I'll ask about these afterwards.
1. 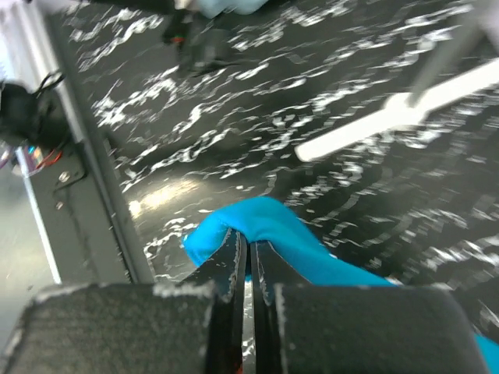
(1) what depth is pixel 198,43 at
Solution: 24.2 cm
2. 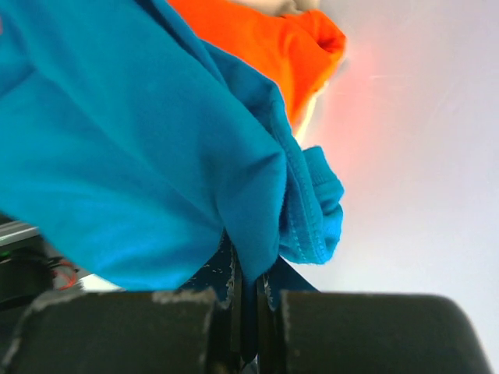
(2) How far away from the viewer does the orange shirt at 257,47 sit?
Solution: 22.8 cm
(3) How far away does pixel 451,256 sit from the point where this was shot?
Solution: 24.8 cm
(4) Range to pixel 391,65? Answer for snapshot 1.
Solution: 52.8 cm
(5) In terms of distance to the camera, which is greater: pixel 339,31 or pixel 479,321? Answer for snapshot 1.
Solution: pixel 339,31
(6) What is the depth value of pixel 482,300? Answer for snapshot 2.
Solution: 23.8 cm
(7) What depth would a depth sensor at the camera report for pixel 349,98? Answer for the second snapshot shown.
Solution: 29.0 cm
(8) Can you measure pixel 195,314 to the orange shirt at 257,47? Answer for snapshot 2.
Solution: 23.0 cm
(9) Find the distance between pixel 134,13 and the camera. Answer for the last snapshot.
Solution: 13.7 cm
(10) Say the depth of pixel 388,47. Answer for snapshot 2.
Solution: 24.5 cm
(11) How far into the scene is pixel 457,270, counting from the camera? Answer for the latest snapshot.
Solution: 24.8 cm
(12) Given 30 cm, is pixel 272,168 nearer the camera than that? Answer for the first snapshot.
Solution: nope
